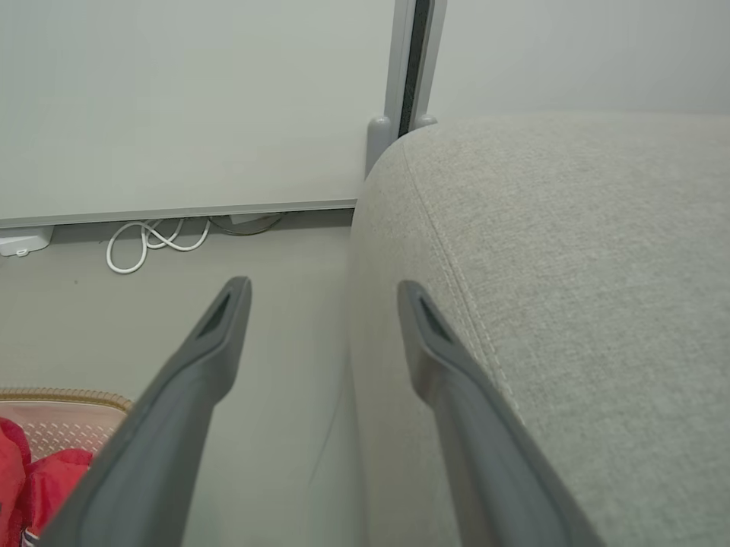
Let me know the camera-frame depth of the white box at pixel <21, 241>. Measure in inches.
Somewhere near 25.8in.
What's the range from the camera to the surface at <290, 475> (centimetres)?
It's roughly 43.4cm from the lens.
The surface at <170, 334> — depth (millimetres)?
Maybe 559mm.
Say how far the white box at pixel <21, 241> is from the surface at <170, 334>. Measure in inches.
About 16.4in.
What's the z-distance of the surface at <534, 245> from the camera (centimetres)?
Somewhere near 20.9cm.
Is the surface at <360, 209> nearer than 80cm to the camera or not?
yes
